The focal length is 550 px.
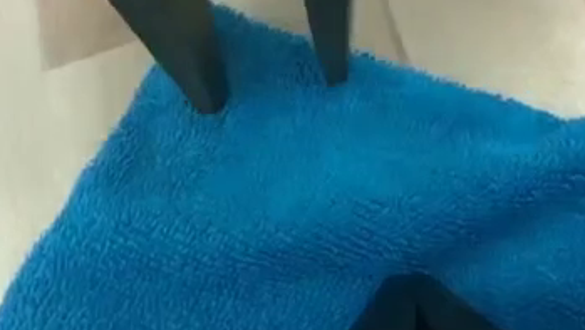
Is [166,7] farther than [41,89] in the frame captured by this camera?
No

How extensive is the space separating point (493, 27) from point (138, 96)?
8.6 cm

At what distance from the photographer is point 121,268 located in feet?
0.396

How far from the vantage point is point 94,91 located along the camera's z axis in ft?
0.478

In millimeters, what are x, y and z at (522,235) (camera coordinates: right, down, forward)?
(48, 14, 107)

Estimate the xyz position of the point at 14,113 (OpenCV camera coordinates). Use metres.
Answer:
(-0.071, -0.013, 0.149)

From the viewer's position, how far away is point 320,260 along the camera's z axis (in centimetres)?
11.4

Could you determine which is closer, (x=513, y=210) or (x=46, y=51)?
(x=513, y=210)

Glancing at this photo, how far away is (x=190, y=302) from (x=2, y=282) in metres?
0.050

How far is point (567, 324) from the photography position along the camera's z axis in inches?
3.92

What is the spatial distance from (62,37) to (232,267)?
82mm

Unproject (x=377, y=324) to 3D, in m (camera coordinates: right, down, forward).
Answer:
(0.013, 0.024, 0.079)

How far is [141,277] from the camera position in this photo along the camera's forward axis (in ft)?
0.393

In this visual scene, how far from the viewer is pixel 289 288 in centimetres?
11.5

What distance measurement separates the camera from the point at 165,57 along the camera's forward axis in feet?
0.350

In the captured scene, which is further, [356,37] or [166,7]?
[356,37]

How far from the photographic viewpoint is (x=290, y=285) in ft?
0.377

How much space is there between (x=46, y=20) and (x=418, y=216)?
114 mm

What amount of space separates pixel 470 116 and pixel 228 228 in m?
0.059

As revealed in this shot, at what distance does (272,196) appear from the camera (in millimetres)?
119

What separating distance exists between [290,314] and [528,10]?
0.089 metres
